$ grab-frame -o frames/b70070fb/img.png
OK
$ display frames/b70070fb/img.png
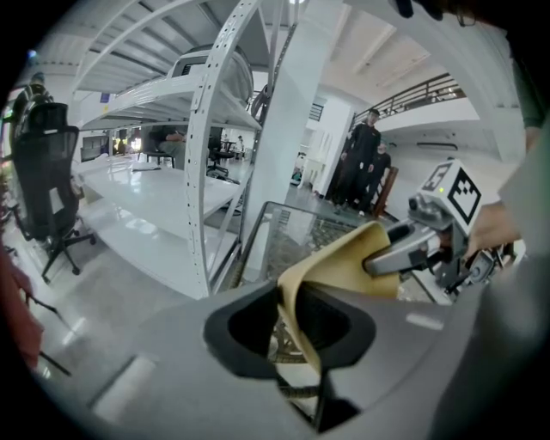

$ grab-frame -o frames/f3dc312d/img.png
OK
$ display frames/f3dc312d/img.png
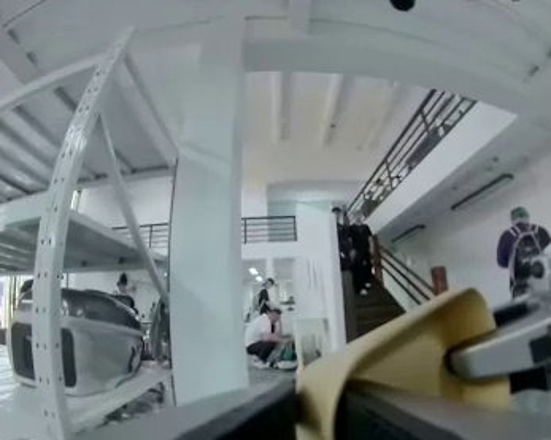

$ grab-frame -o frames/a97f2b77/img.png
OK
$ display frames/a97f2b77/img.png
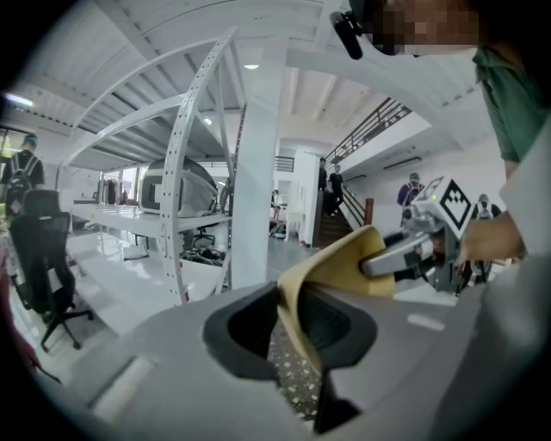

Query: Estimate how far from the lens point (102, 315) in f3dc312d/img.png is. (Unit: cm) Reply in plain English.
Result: Looks like 52.0 cm.
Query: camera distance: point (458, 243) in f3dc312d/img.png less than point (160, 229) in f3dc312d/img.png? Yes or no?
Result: Yes
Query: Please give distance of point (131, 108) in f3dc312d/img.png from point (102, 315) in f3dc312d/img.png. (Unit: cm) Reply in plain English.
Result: About 63.9 cm, straight-line.
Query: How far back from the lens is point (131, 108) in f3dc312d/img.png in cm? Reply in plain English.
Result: It's roughly 73.1 cm from the lens.
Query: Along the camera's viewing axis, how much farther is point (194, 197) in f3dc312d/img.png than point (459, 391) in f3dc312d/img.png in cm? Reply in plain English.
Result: It's 74.6 cm farther away.
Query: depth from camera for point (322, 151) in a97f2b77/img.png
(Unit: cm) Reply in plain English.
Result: Around 571.8 cm.
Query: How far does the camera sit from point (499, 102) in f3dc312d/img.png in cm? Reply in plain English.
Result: Somewhere near 138.6 cm.
